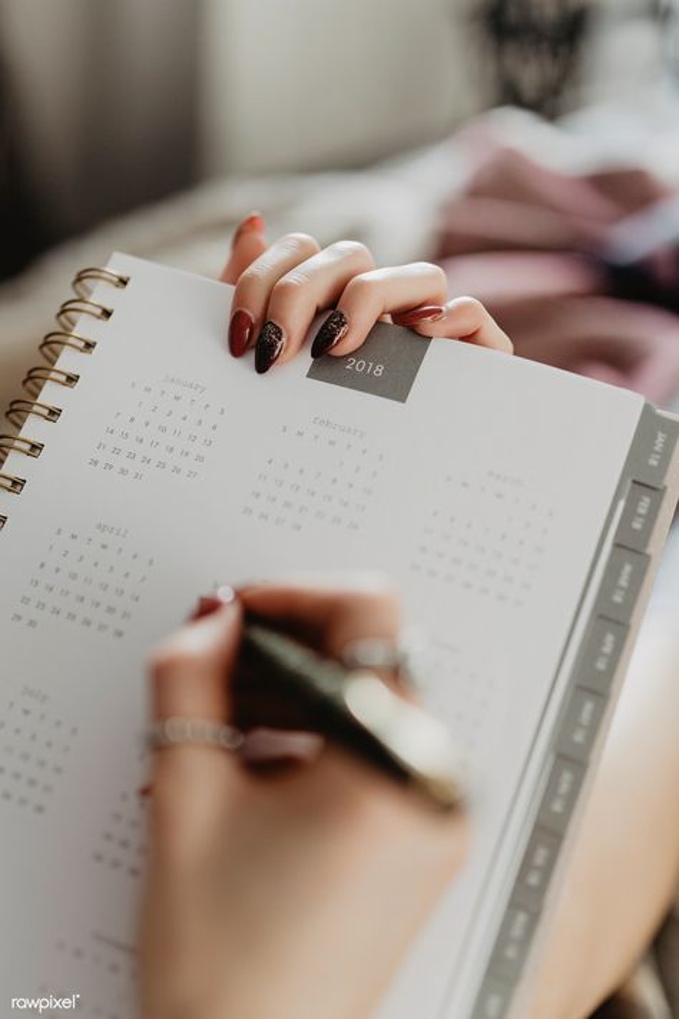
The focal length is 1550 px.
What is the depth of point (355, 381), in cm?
64.1
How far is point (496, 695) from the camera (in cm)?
57.4
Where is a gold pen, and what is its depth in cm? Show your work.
Pixel: (343, 710)
Endpoints: (239, 652), (460, 776)
Size in pixels = √((460 - 239)² + (776 - 652)²) = 253 px
True size ≈ 8.5 cm
Depth = focal length × true size / size in pixels = 1550 × 8.5 / 253 = 52.1 cm
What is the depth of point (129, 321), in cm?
66.8
